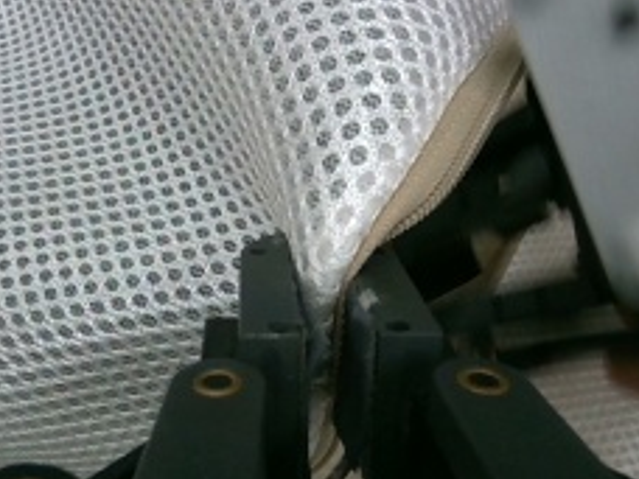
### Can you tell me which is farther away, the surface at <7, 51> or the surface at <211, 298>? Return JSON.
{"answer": "surface at <7, 51>"}

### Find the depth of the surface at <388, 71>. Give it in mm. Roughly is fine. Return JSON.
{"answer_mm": 96}

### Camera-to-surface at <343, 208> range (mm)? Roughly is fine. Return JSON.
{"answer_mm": 92}

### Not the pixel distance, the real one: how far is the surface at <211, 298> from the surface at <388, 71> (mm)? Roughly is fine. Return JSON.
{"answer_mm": 50}

